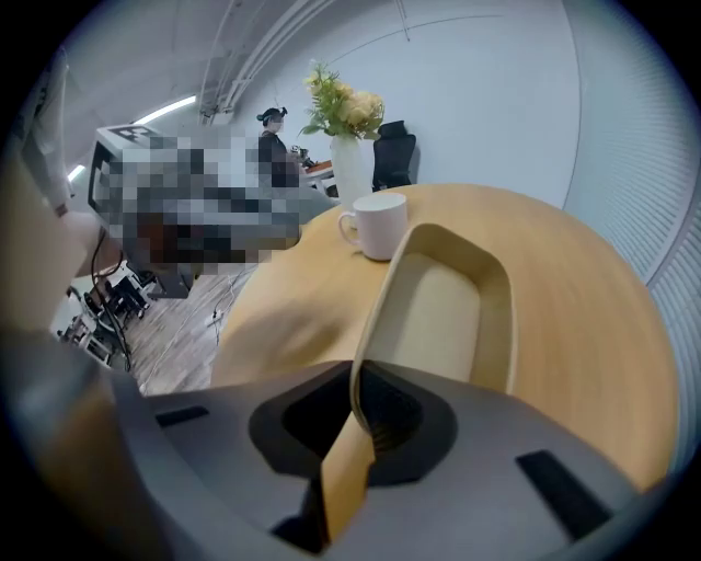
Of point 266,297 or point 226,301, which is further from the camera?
point 226,301

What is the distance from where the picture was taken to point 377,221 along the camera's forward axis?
0.226m

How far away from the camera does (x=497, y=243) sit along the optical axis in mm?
250

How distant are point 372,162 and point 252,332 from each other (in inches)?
93.26

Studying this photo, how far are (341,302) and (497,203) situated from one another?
0.535 meters

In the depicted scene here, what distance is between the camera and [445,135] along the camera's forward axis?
1165 millimetres

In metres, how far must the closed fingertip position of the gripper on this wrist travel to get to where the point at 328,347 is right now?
0.087

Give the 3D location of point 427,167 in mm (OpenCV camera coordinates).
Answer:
(811, -1215, 1501)

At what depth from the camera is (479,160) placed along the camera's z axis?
3.627ft

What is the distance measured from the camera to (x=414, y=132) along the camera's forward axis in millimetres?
1325

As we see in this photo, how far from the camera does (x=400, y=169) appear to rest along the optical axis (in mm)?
1549

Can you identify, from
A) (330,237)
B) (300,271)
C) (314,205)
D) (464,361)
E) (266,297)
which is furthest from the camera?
(314,205)

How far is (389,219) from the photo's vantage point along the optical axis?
0.223 metres

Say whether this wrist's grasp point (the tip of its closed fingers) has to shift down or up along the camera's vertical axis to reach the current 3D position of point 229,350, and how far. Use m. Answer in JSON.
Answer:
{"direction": "down", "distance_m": 0.055}

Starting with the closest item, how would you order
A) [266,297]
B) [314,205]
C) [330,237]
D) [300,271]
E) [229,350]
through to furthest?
[229,350] → [266,297] → [300,271] → [330,237] → [314,205]

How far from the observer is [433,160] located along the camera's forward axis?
4.647 ft

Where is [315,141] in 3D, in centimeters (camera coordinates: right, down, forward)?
(-59.0, -220.6, 217.6)

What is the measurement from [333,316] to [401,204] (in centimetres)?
18.1

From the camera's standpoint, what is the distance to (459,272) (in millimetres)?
150

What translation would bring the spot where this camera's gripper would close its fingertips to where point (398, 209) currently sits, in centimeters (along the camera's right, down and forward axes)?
(7.0, -15.0, 11.1)

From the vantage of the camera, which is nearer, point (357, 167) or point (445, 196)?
point (357, 167)

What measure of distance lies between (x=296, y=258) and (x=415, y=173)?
1.924m

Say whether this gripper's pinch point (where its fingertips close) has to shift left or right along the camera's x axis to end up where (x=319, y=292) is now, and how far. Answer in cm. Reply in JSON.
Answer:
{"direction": "left", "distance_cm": 4.6}

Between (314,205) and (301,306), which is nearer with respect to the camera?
(301,306)

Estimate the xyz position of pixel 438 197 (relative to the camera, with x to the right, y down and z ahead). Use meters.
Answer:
(0.269, -0.255, 0.454)

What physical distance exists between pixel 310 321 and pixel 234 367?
12.8 cm

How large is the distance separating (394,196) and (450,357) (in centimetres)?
23.2
